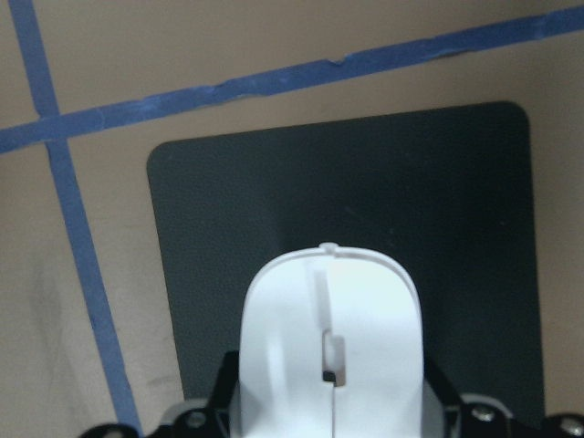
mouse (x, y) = (334, 347)
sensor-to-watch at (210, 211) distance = No watch in view
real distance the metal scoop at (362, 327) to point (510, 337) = No metal scoop visible
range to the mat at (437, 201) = 18.6 centimeters
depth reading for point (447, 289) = 19.0 centimeters
